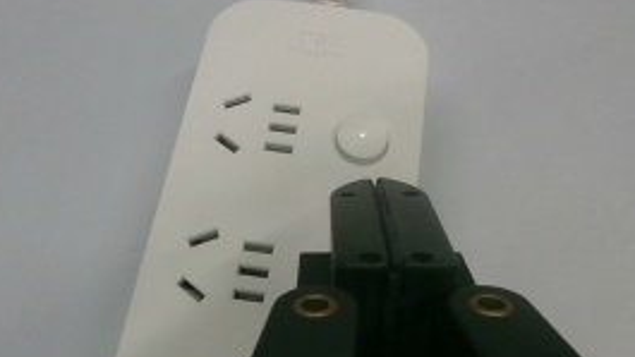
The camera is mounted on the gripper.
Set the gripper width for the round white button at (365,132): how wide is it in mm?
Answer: 14 mm.
